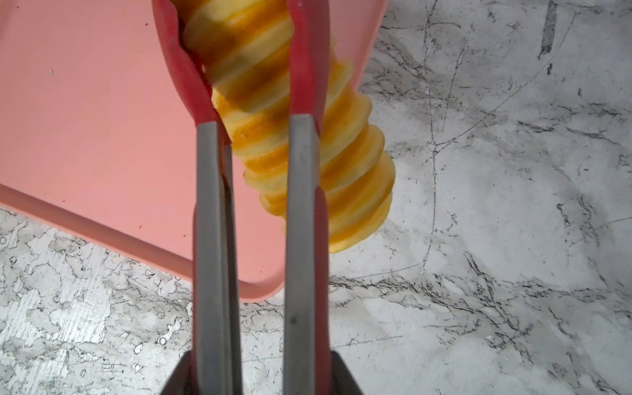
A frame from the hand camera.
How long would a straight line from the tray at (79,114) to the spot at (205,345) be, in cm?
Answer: 24.3 cm
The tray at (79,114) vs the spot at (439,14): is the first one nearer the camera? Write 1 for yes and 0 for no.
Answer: 1
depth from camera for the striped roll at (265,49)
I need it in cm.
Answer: 10.1 cm
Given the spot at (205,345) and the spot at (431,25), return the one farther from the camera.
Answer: the spot at (431,25)
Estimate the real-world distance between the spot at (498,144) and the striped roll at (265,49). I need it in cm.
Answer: 26.1 cm
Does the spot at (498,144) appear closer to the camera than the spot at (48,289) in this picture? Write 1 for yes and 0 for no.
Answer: 0
